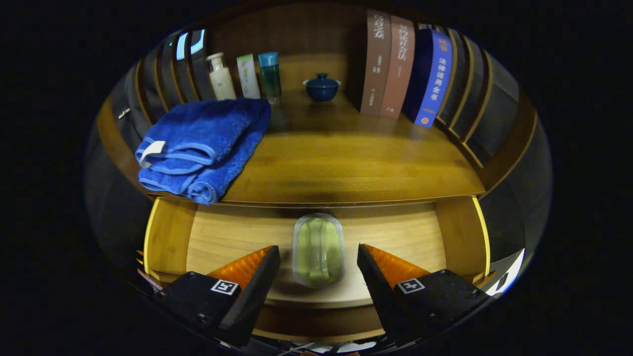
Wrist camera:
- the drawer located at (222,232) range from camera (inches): 9.5
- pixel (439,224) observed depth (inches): 9.5
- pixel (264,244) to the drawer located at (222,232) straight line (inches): 3.4
